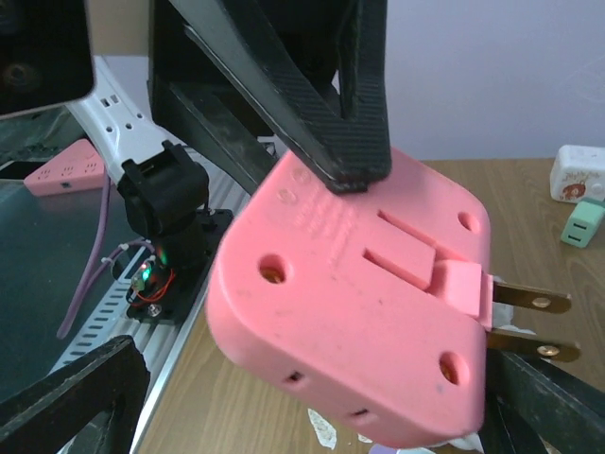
Which of pixel (202, 415) and pixel (105, 329) is at the front, depth-wise?
=> pixel (202, 415)
Between the adapter at (350, 323) and pixel (208, 126), what's the distance?
=> 2.8 inches
From this vantage point, how far off is the adapter at (350, 323)?
=> 2.5 inches
Find the depth of pixel (208, 126).
=> 4.2 inches
How far away from the viewer does pixel (110, 263) sit?
=> 19.3 inches
